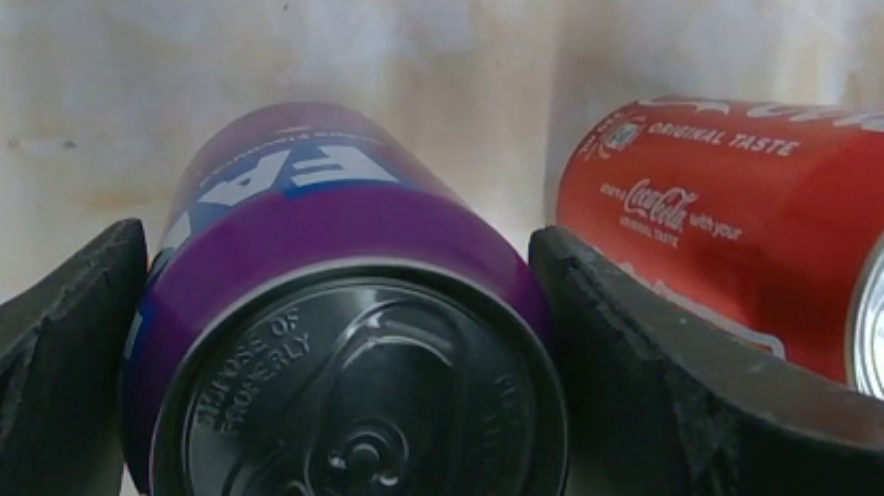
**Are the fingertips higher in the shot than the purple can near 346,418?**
Yes.

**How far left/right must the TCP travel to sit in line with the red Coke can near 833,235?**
3.0 inches to the right.

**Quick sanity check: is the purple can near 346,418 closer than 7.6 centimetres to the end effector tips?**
Yes.

